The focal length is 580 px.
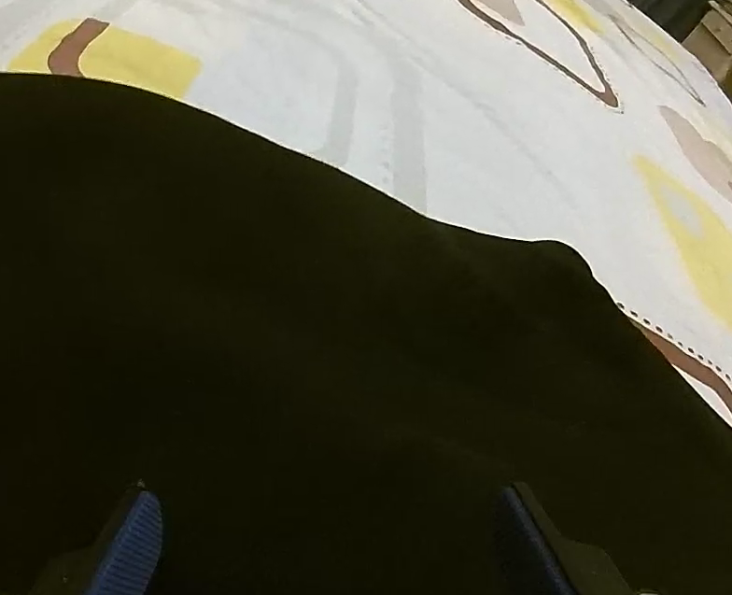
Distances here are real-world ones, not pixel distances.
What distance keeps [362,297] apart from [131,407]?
0.080 meters

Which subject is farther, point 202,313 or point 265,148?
point 265,148

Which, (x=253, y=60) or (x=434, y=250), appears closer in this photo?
(x=434, y=250)

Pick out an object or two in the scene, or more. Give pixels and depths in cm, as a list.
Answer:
- patterned bed (229, 3): 31.0 cm
- black pants (173, 320): 14.4 cm

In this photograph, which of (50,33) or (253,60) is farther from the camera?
(253,60)

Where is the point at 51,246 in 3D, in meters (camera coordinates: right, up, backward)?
(-0.085, 0.016, -0.139)

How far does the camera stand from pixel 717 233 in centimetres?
52.2

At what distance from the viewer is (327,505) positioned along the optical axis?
0.137 metres

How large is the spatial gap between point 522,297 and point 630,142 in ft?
1.287

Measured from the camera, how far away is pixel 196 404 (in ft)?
0.444

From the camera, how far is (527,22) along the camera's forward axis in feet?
1.943

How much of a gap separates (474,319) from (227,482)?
4.24 inches

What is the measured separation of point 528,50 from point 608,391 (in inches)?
16.41

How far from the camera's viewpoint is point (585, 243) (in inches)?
13.30

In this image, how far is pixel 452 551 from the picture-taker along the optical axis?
0.143 meters

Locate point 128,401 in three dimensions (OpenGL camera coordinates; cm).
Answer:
(-5.7, -2.5, -12.9)

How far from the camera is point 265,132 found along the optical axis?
0.251m

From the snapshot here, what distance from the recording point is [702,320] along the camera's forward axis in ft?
1.239
